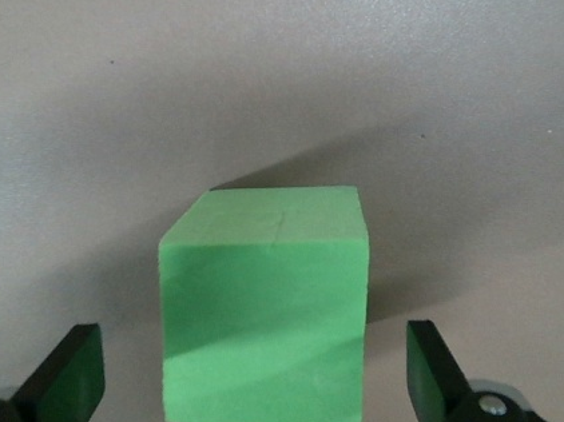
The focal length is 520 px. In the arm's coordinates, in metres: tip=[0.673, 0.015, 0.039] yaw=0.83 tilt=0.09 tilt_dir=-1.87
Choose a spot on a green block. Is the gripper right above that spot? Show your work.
Green block: pixel (262, 266)
Spot straight below the gripper: (256, 329)
Error right in the picture ≈ 0.004 m
Error up in the picture ≈ 0.027 m
Picture right, in the arm's axes = (cos(yaw), sin(yaw)) = (cos(0.83), sin(0.83)) = (0.675, 0.738)
Picture up, in the arm's axes = (-sin(yaw), cos(yaw)) = (-0.738, 0.675)
Move = error right × picture right + error up × picture up = 0.004 × (0.675, 0.738) + 0.027 × (-0.738, 0.675) = (-0.017, 0.021) m
Goal = tip + move = (0.673, 0.015) + (-0.017, 0.021) = (0.656, 0.036) m
Length of the move = √((-0.017)² + 0.021²) = 0.027 m
Lined up (within 0.02 m)? 0.027 ≥ 0.02, so no
